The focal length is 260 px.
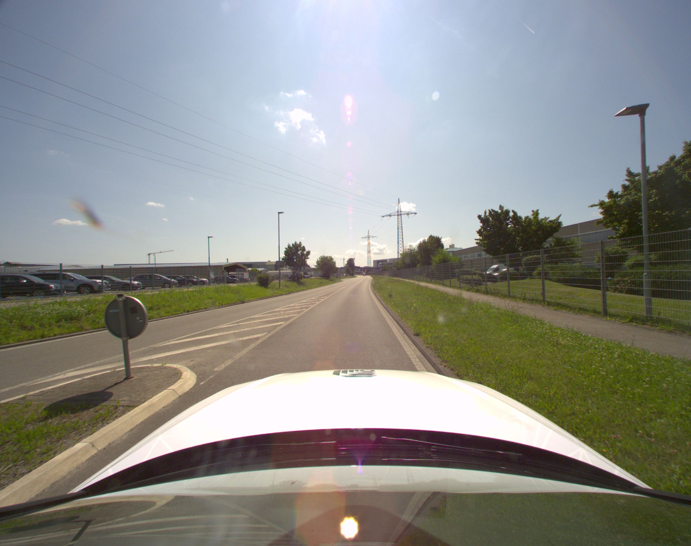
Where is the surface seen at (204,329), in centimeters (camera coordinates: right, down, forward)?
(-436, 170, 771)

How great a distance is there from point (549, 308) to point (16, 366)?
539 inches

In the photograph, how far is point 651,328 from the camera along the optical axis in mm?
5711

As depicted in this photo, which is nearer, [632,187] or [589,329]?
[589,329]

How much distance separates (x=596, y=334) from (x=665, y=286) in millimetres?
12682

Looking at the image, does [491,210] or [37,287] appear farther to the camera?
[491,210]

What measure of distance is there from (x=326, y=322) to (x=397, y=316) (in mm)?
2312

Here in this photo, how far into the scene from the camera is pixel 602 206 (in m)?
16.7

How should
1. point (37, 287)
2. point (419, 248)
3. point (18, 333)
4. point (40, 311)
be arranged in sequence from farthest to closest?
point (419, 248), point (37, 287), point (40, 311), point (18, 333)

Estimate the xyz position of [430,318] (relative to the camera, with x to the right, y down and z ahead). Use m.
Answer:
(2.31, 1.33, 7.48)

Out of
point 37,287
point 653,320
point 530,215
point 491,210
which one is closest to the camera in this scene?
point 653,320

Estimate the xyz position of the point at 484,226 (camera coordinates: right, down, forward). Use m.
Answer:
(15.20, -5.01, 29.23)

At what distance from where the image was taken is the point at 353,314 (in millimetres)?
9753

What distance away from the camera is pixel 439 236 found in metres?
63.2

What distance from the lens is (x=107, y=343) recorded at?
6.26 m

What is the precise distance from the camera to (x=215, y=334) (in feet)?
22.4

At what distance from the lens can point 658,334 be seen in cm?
527

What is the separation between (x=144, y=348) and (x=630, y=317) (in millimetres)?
11508

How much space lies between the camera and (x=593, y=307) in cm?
789

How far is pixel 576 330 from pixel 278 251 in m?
25.1

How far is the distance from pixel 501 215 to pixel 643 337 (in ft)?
85.4

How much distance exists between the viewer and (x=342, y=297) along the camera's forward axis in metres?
17.0

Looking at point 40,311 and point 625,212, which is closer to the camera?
point 40,311
